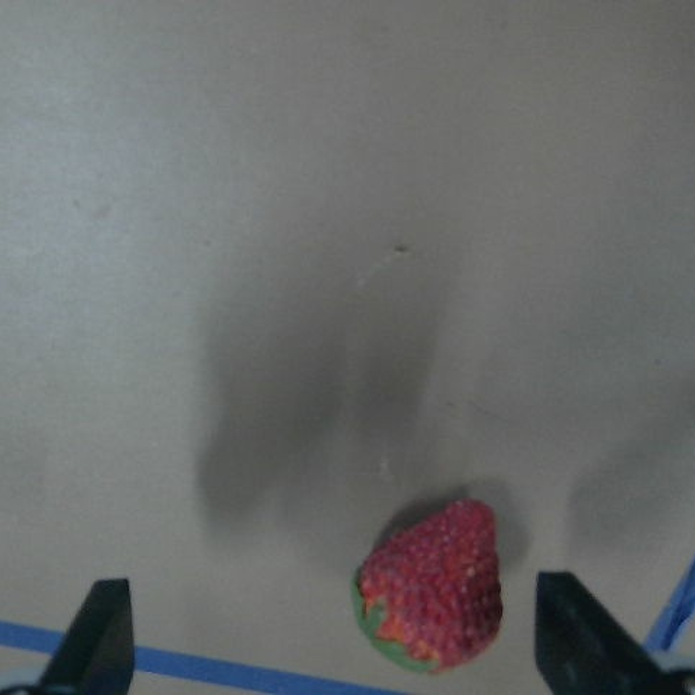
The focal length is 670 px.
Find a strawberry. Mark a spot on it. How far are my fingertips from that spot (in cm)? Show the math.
Where the fingertips would meet: at (329, 591), depth ~ 16.0 cm
Strawberry: at (433, 588), depth ~ 13.8 cm
Ahead = object depth - fingertip depth = 13.8 - 16.0 = -2.2 cm
Right of the fingertips ~ 2.0 cm
Down from the fingertips ~ -0.9 cm
Distance = sqrt(ahead**2 + right**2 + down**2) = sqrt((-2.2)**2 + 2.0**2 + (-0.9)**2) = 3.1 cm
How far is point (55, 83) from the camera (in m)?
0.12
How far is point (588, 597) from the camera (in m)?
0.13
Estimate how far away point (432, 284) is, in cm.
13.2
